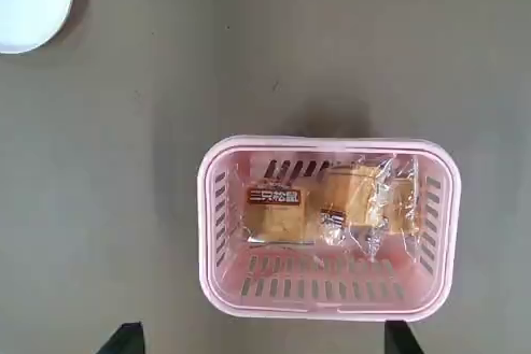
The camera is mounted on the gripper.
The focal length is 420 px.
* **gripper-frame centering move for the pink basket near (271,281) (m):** left by 0.017, down by 0.117
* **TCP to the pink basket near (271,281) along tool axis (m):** 0.356
